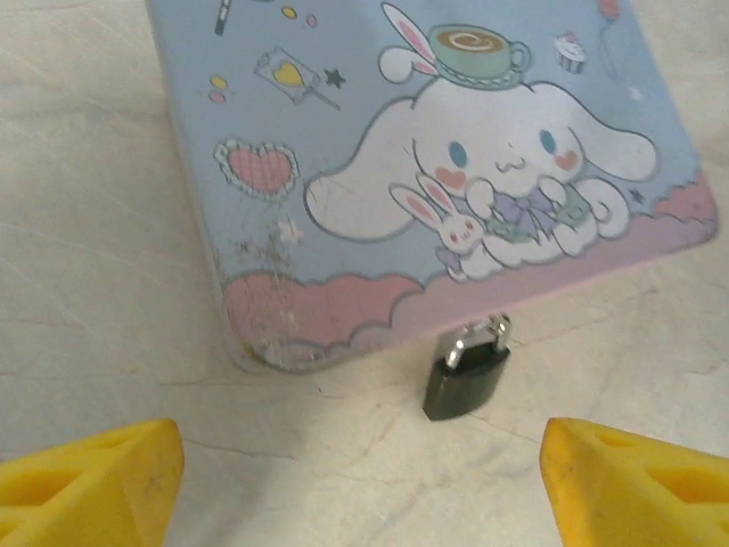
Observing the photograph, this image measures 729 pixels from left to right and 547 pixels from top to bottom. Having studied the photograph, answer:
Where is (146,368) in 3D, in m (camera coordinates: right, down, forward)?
(-0.074, 0.033, 0.156)

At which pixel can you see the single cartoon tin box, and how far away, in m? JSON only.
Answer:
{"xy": [342, 127], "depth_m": 0.117}

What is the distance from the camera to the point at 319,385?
17.4 cm

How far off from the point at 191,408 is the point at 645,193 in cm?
17.2

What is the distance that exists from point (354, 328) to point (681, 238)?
12.1 cm

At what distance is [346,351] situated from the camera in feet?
0.335

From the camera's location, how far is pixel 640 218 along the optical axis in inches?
5.70

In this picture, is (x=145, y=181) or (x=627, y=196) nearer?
(x=627, y=196)

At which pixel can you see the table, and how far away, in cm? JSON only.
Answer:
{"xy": [80, 251], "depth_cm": 15.8}

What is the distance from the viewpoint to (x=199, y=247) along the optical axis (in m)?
0.171

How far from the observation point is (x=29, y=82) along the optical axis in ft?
0.544

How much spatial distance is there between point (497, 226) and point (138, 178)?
5.24 inches

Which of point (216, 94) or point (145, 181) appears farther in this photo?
point (145, 181)

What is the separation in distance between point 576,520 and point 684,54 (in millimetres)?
354

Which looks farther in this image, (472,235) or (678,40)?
(678,40)

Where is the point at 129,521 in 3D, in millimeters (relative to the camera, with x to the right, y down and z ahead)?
(-38, 41, 73)

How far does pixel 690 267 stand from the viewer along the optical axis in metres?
0.257

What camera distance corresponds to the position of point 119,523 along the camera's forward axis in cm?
7.0

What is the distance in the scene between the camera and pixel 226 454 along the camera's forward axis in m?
0.157
